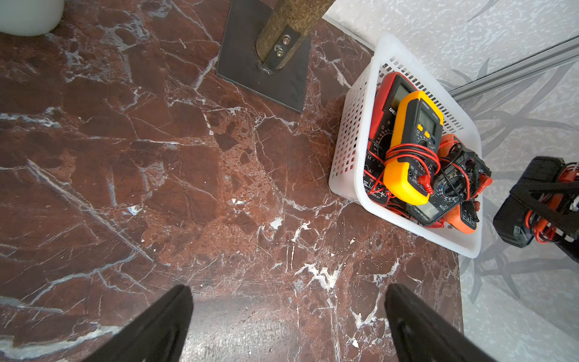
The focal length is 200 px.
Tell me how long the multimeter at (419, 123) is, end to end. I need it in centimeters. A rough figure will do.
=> 15
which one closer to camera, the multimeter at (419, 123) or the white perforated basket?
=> multimeter
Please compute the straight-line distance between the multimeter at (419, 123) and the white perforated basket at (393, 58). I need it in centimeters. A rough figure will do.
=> 14
